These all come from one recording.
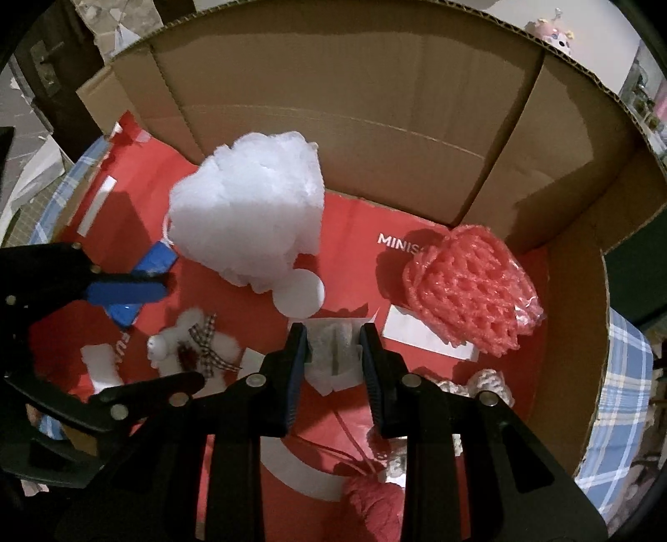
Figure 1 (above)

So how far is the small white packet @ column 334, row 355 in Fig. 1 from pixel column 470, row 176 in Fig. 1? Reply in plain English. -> The distance is about 11.6 cm.
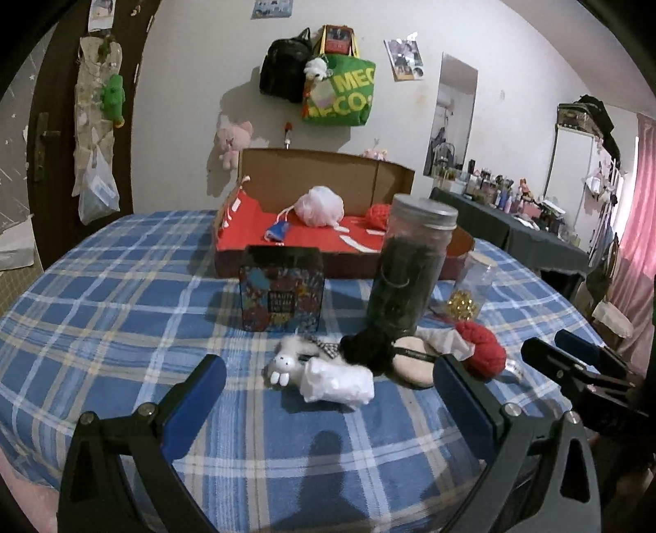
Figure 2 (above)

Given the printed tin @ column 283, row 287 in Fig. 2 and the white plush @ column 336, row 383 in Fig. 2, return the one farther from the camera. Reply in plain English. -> The printed tin is the farther one.
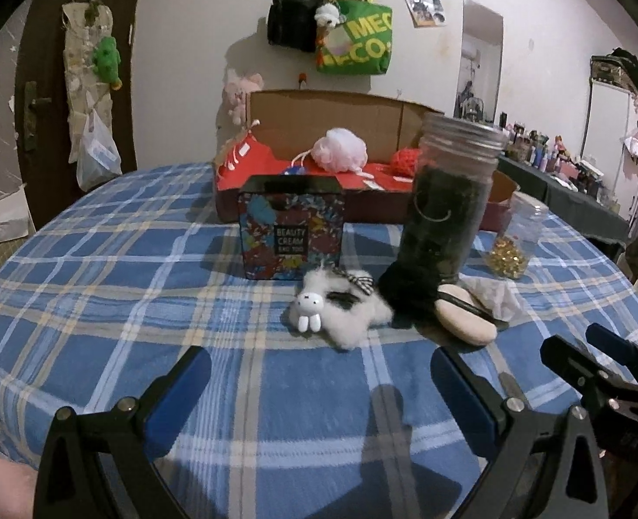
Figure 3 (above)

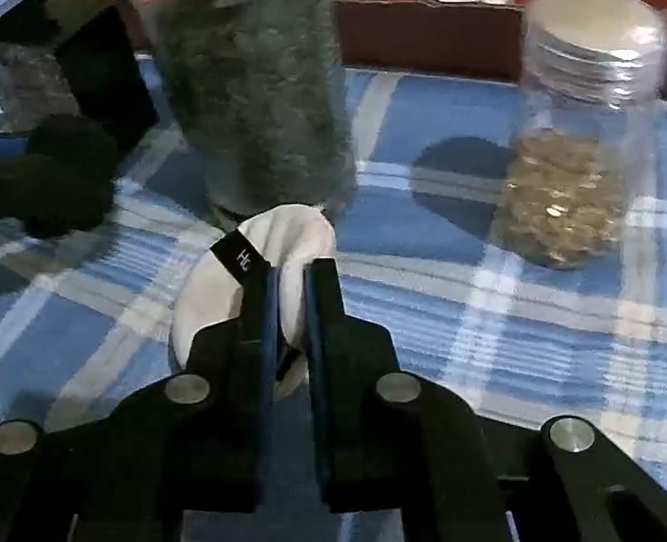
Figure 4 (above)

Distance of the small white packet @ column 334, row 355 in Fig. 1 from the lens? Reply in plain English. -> Around 11.6 cm.
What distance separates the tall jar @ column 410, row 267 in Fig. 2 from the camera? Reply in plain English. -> 19.3 cm.
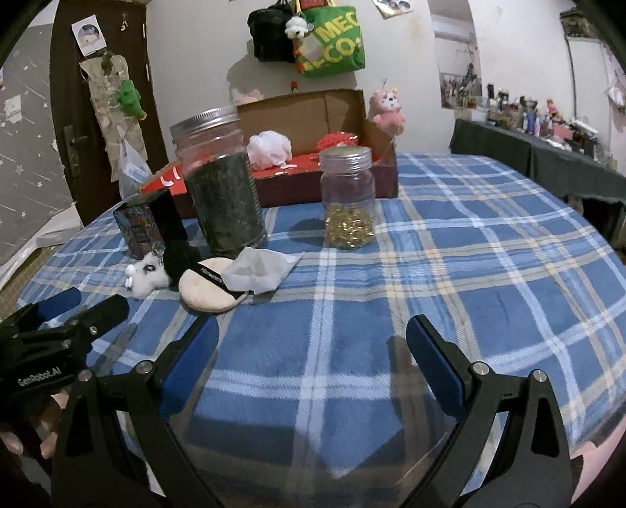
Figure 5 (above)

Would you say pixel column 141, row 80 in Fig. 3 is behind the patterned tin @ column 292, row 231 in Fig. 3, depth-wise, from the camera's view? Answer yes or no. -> yes
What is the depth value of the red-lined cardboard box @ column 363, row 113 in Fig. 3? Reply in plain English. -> Approximately 43.4 cm.
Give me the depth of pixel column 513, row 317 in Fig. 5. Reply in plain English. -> Around 10.8 cm.
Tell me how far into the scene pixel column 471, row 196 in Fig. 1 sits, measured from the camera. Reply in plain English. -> Approximately 13.1 cm.
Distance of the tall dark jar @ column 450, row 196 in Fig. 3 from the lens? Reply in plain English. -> Depth: 15.1 cm.
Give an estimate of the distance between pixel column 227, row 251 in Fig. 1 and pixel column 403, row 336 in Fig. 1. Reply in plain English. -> The distance is about 10.7 cm.
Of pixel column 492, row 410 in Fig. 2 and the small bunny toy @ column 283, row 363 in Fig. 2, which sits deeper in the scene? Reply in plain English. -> The small bunny toy @ column 283, row 363 in Fig. 2.
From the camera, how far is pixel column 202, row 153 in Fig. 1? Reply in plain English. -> It's about 18.7 cm away.
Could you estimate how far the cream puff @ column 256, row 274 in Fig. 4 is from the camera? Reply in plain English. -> I'd say 11.8 cm.
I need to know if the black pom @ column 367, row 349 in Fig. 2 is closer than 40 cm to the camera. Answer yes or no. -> yes
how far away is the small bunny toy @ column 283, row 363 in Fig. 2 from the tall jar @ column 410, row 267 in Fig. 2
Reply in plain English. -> Just about 12.2 cm.
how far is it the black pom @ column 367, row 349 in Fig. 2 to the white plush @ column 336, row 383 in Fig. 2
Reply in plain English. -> Close to 4.6 cm.
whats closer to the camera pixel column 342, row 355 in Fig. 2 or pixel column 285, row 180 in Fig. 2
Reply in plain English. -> Pixel column 342, row 355 in Fig. 2 is nearer the lens.
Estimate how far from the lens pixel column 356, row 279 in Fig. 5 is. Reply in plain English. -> That's 16.4 cm.
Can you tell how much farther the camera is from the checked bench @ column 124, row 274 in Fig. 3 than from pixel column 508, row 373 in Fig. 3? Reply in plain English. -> The gap is 5.5 cm.
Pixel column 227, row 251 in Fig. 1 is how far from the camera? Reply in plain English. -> Close to 11.7 cm.
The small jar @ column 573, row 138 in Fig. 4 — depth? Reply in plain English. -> I'd say 13.6 cm.
